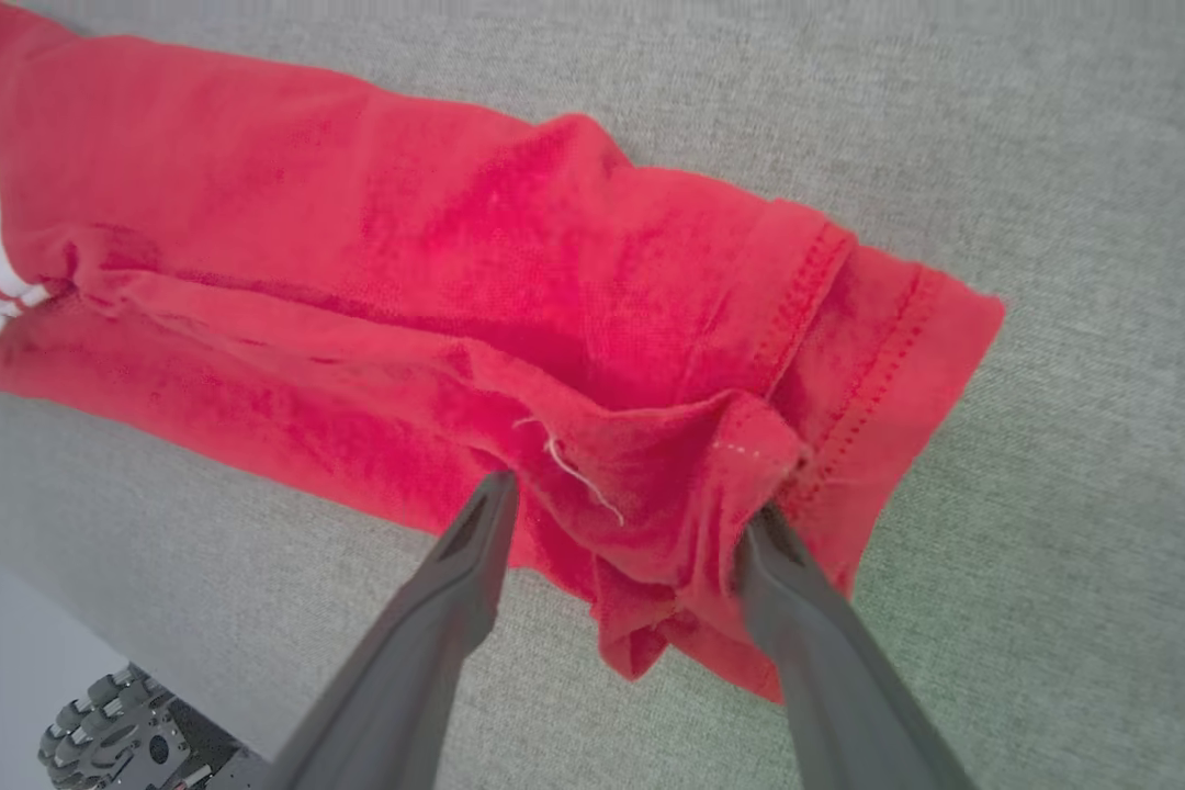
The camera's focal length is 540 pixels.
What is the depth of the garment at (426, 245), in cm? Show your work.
Actual size: about 12.1 cm
Opposite edges: (327, 497), (481, 108)
Size in pixels = sqrt((481 - 327)^2 + (497 - 108)^2) = 418 px
Depth = focal length * actual size / size in pixels = 540 * 12.1 / 418 = 15.6 cm
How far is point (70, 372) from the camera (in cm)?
19.4
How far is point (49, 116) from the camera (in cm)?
18.9
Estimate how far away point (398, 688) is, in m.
0.064
